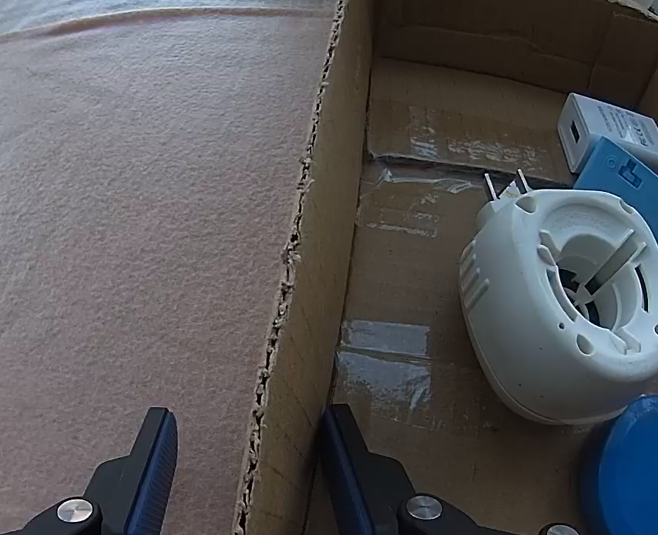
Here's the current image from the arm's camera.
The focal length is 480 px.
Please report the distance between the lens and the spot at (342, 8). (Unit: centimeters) 14.8 cm
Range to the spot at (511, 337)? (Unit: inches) 4.0 in
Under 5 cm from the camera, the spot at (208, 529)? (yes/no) no
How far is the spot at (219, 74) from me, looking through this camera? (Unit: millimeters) 225 mm
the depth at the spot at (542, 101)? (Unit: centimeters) 21.8 cm
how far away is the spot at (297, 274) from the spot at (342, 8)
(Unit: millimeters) 108 mm
